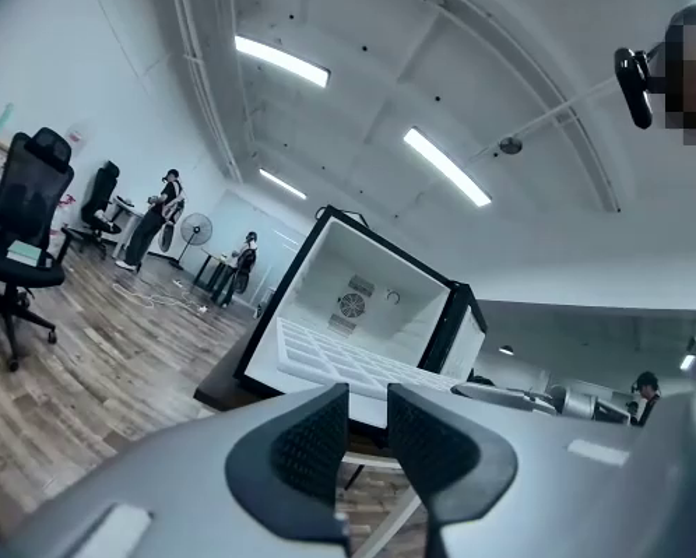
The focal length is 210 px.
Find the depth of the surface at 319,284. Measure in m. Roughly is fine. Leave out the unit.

0.7

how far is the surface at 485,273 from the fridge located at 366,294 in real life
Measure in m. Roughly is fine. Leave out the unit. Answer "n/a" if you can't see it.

3.3

